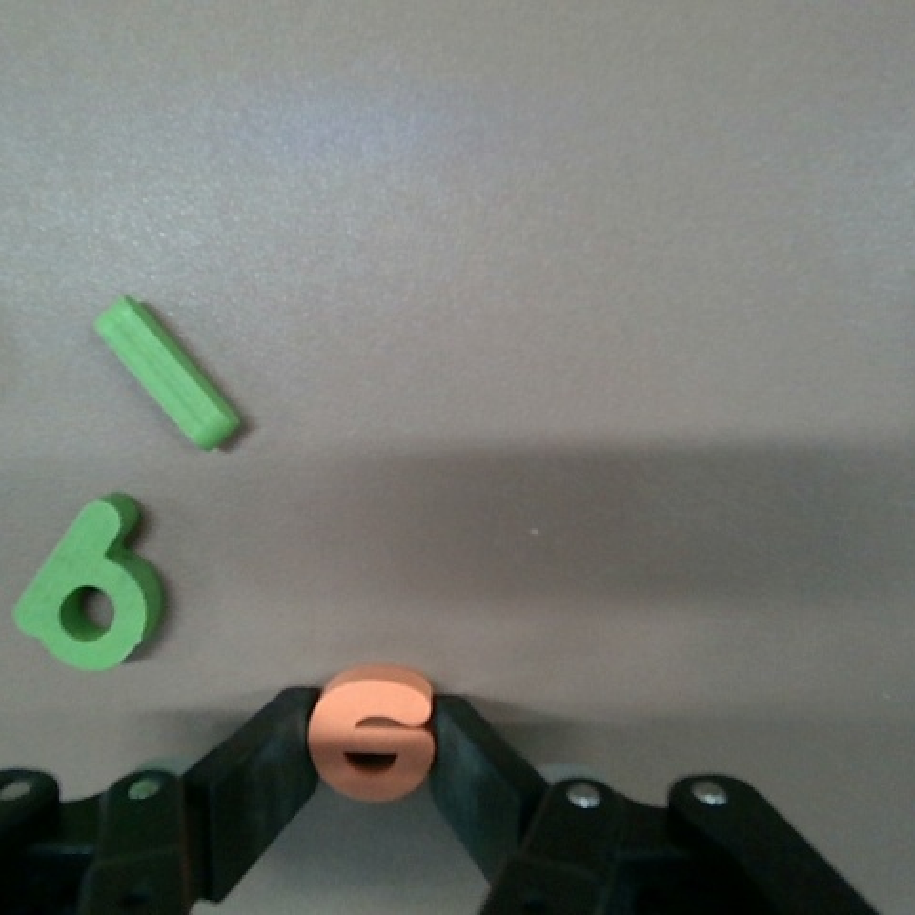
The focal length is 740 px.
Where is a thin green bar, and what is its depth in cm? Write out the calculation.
Pixel: (128, 328)
Opposite edges: (110, 308), (224, 439)
Apparent span = √((224 − 110)² + (439 − 308)²) = 174 px
Real span ≈ 3.2 cm
Distance = focal length × real span ÷ apparent span = 740 × 3.2 ÷ 174 = 13.6 cm
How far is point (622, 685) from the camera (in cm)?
14.6
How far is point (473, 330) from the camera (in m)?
0.139
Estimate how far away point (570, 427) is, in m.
0.140
